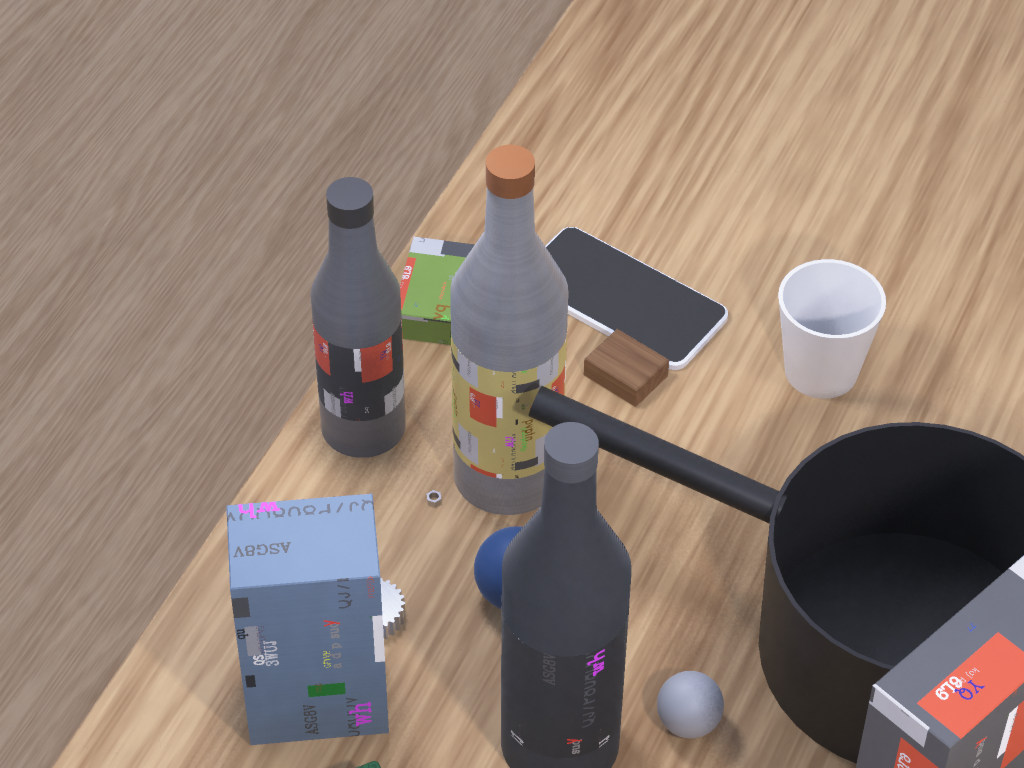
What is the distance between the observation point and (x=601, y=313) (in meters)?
1.849

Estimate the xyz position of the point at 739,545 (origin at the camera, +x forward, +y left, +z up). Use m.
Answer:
(1.721, -0.155, -0.110)

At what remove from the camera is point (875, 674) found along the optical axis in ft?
5.008

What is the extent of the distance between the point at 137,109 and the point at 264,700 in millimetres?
1881

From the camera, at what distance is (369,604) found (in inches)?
59.52

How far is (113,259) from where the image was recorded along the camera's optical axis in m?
3.160

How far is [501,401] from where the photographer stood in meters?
1.646

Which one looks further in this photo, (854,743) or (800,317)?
(800,317)

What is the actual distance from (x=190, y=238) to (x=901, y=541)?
5.375ft

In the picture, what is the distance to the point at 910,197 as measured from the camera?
1.941 m

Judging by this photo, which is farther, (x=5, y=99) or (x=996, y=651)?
(x=5, y=99)

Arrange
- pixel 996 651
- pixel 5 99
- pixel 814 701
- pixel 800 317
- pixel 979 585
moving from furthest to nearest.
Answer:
pixel 5 99, pixel 800 317, pixel 979 585, pixel 814 701, pixel 996 651

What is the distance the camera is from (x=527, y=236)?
5.141ft

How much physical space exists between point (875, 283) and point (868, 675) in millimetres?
350

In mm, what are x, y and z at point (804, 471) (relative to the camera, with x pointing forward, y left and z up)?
(1626, -188, -56)

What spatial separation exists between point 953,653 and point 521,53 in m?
2.186

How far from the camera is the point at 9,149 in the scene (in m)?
3.288
